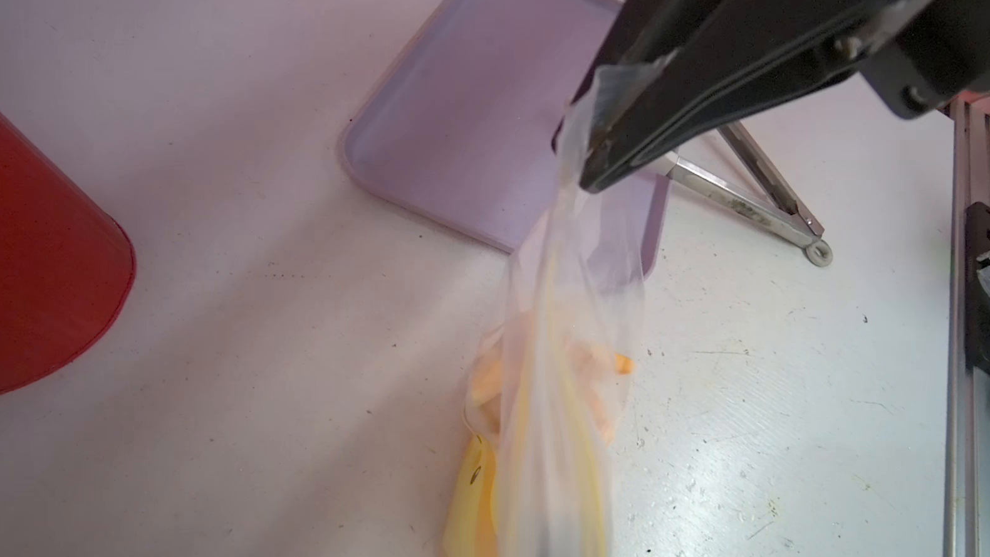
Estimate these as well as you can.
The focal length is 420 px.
The horizontal and vertical correction to target the lilac tray at column 448, row 138 is 79mm to the left and 53mm up.
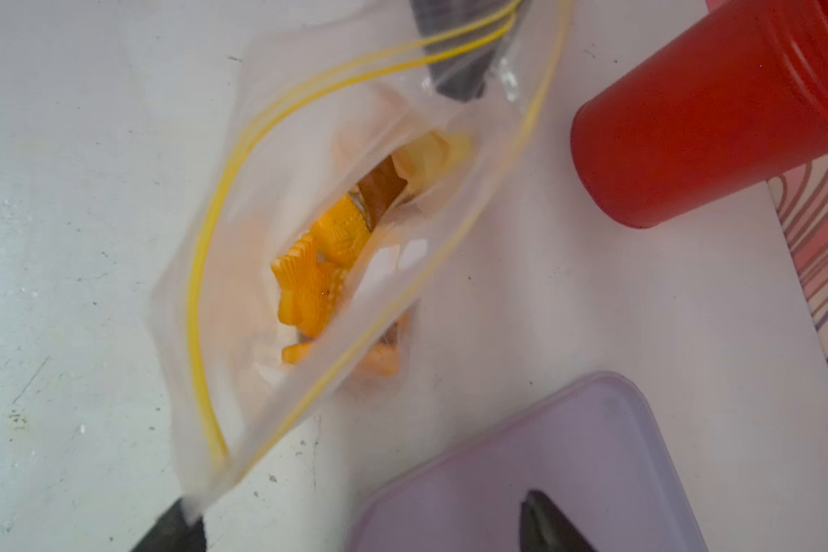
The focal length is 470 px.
The horizontal and vertical correction to target the red cup at column 805, row 67 is 218mm to the right and 58mm up.
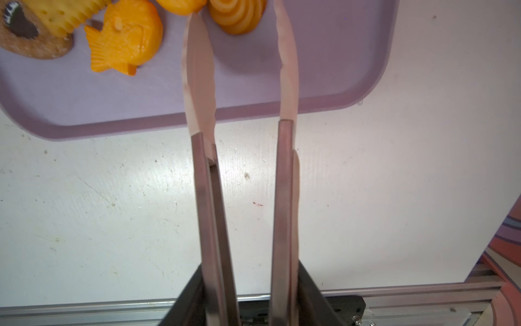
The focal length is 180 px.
The horizontal and vertical correction to target the lilac tray at column 62, row 101 is 168mm to the left and 62mm up.
